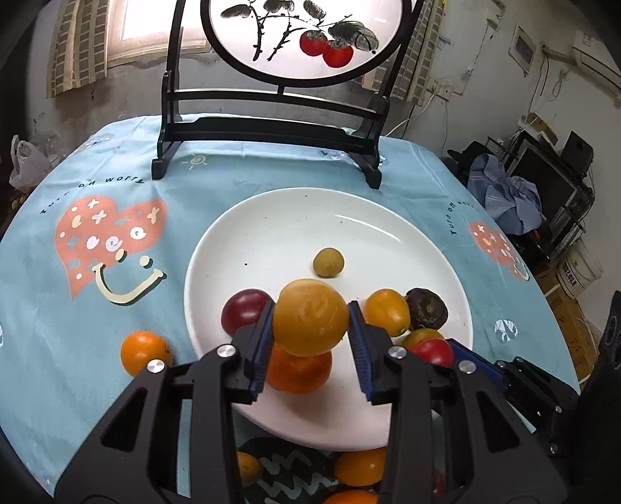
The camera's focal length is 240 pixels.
How wide is the yellowish round fruit at (328, 263) from the gripper's point of view?
Answer: 2.8 centimetres
The orange at (311, 314) or the white plate at (264, 244), which one's closer?
Answer: The orange
how far away is the white plate at (264, 244) from the yellowish round fruit at (328, 263)
Answer: 6.7 centimetres
